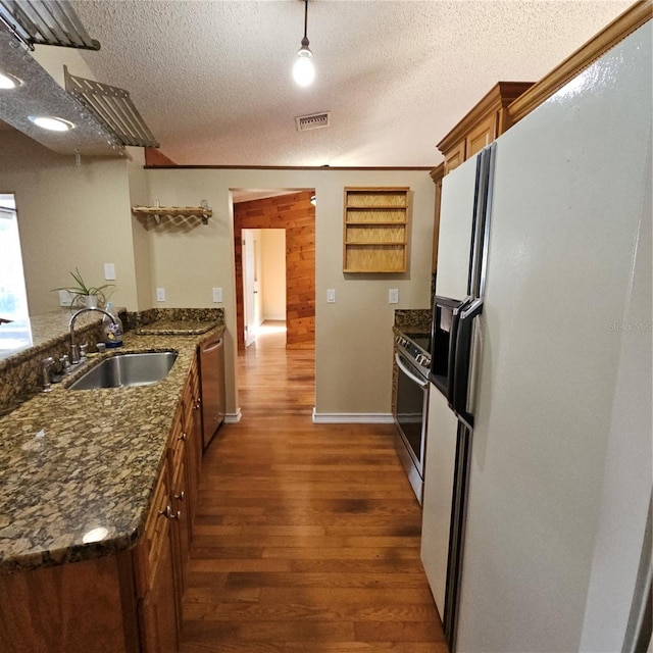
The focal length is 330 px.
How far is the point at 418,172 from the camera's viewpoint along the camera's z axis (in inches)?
109

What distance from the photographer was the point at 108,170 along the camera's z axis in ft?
7.96

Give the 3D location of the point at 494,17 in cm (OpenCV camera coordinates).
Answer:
(80, -147, 158)

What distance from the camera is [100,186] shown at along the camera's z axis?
2.44 m

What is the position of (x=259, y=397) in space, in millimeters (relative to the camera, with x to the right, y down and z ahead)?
(-751, 797, 3730)

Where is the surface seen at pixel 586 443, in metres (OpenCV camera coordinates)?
(0.46, 0.21, 0.59)

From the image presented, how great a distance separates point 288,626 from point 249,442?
1510 mm

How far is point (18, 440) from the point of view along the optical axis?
0.97m

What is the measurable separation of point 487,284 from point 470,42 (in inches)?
64.5

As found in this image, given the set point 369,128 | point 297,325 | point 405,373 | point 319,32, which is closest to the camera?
point 319,32

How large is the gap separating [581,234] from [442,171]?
2.18 meters

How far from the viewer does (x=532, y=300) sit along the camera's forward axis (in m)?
0.75

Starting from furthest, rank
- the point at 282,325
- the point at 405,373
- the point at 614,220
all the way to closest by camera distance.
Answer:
1. the point at 282,325
2. the point at 405,373
3. the point at 614,220

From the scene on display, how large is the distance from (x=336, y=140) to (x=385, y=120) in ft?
1.63

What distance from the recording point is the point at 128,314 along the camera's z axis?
262cm

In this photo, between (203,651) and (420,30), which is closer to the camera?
(203,651)

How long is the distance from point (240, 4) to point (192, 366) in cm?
176

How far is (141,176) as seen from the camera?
2660mm

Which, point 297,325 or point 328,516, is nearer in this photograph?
point 328,516

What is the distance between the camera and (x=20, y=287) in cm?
400

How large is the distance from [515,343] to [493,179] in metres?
0.47

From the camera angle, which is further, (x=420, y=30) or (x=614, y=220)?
(x=420, y=30)

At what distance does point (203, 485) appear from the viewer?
2.20 metres
